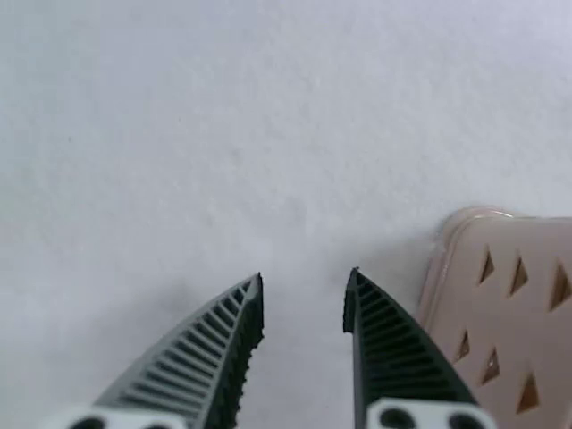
Query: Compare the surface at [72, 206] with the surface at [392, 361]: which one is closer to the camera?
Result: the surface at [392, 361]
Query: Compare the surface at [498, 180] with the surface at [495, 243]: which one is closer to the camera?
Result: the surface at [495, 243]
Query: What's the distance to the surface at [521, 211] from the camera position, in centimeters? A rough figure will do.
Result: 16 centimetres
Query: dist the surface at [498, 180] to the surface at [72, 206], in centimeters? A rough figure will do.
Result: 16 centimetres
Query: I'd like the distance from the camera to the surface at [226, 129]. I need it in centimeters. A rough figure will do.
Result: 15 centimetres
Query: please estimate depth for the surface at [14, 118]
I need it in centimeters. A rough figure will do.
Result: 14 centimetres
